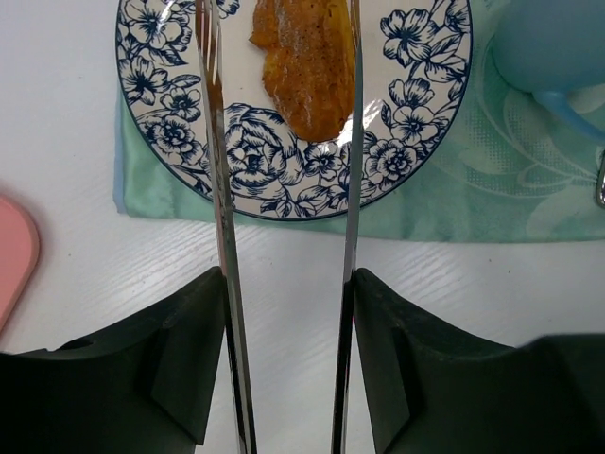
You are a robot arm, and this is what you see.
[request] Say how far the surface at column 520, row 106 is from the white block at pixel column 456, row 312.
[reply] I can't tell, because I don't see any white block.
